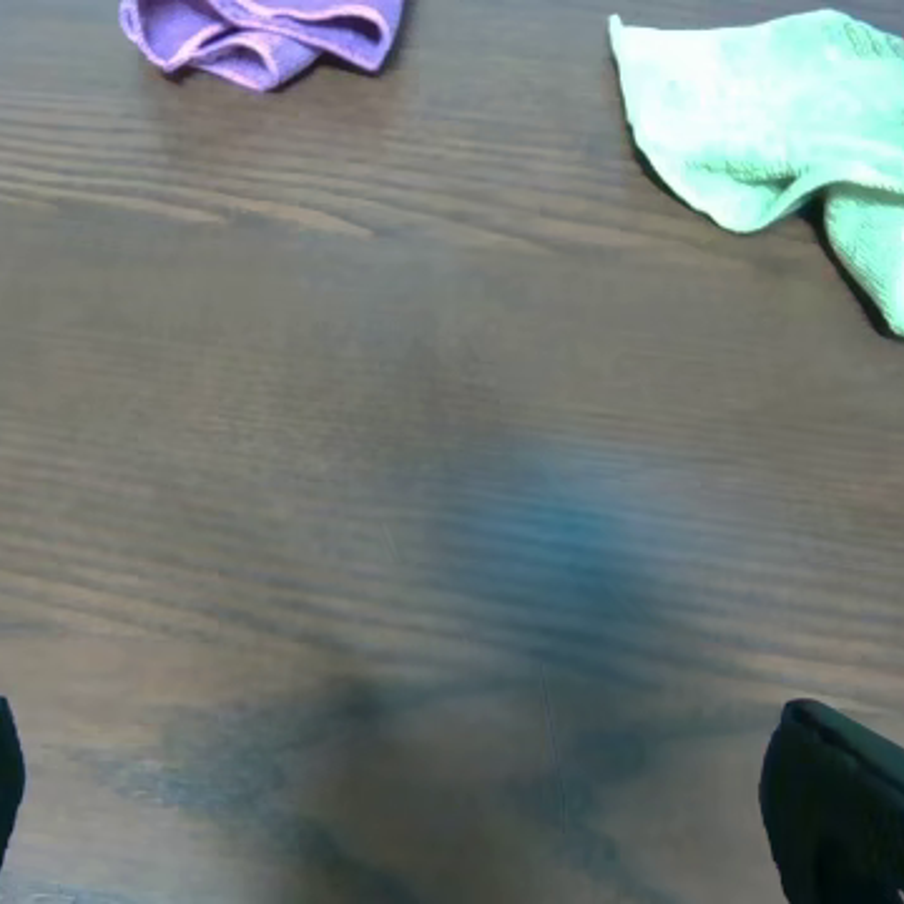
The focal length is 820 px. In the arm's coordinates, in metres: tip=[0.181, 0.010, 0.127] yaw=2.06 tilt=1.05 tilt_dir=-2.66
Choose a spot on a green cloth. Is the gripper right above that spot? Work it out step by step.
Green cloth: pixel (794, 109)
Where the gripper would land: (365, 882)
Offset right in the picture: about 0.185 m
Offset up in the picture: about 0.306 m
Picture right, in the arm's axes = (cos(yaw), sin(yaw)) = (cos(2.06), sin(2.06)) = (-0.470, 0.883)
Picture up, in the arm's axes = (-sin(yaw), cos(yaw)) = (-0.883, -0.470)
Move = offset right * picture right + offset up * picture up = 0.185 * (-0.470, 0.883) + 0.306 * (-0.883, -0.470) = (-0.357, 0.020) m
Goal = tip + move = (0.181, 0.010) + (-0.357, 0.020) = (-0.176, 0.030) m
Distance to move = sqrt((-0.357)^2 + 0.020^2) = 0.358 m
Lined up (within 0.02 m)? 0.358 >= 0.02, so no
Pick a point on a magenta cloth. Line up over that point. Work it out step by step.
Magenta cloth: pixel (254, 59)
Where the gripper would land: (365, 882)
Offset right in the picture: about -0.061 m
Offset up in the picture: about 0.343 m
Picture right, in the arm's axes = (cos(yaw), sin(yaw)) = (cos(2.06), sin(2.06)) = (-0.470, 0.883)
Picture up, in the arm's axes = (-sin(yaw), cos(yaw)) = (-0.883, -0.470)
Move = offset right * picture right + offset up * picture up = -0.061 * (-0.470, 0.883) + 0.343 * (-0.883, -0.470) = (-0.274, -0.215) m
Goal = tip + move = (0.181, 0.010) + (-0.274, -0.215) = (-0.093, -0.205) m
Distance to move = sqrt((-0.274)^2 + (-0.215)^2) = 0.348 m
Lined up before the move (within 0.02 m)? 0.348 >= 0.02, so no
